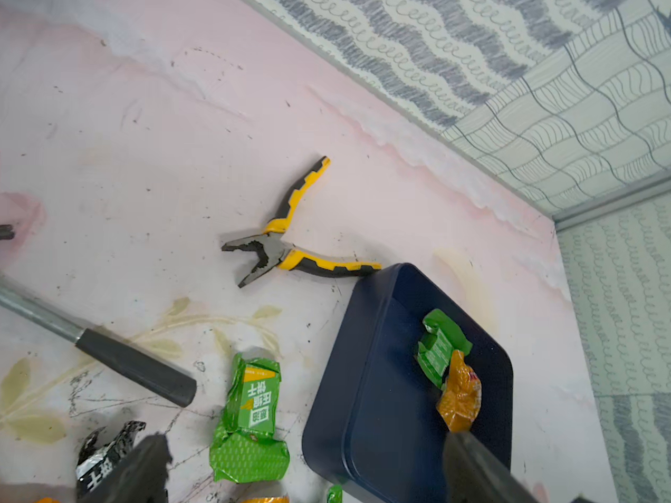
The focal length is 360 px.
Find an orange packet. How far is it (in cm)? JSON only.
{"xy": [459, 403], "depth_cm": 37.2}
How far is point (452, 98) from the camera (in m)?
0.555
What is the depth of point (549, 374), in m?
0.543
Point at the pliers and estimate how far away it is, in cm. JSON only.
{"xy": [277, 254], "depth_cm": 31.5}
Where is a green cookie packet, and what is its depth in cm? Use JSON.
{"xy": [248, 456], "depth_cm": 24.1}
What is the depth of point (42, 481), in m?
0.199
